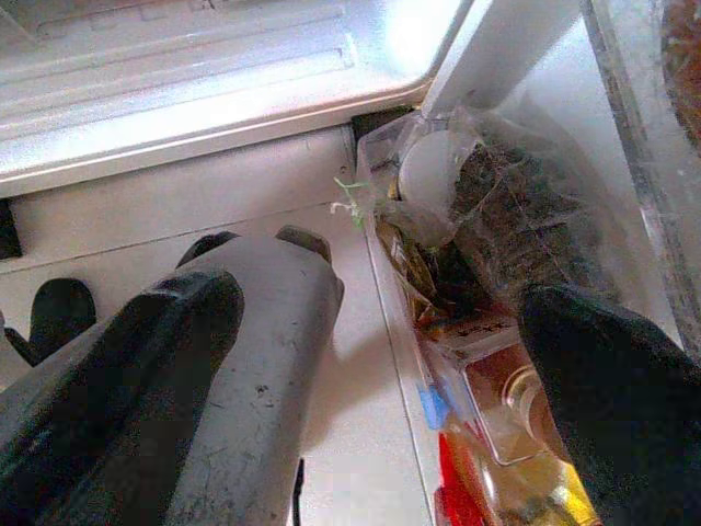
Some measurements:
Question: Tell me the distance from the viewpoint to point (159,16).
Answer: Around 39.7 cm

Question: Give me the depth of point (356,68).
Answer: Around 42.2 cm

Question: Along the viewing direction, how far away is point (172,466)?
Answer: Around 7.3 cm

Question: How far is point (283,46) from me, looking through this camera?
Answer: Around 40.7 cm

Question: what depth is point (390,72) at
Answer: Around 42.5 cm

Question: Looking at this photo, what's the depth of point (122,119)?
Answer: Around 40.9 cm

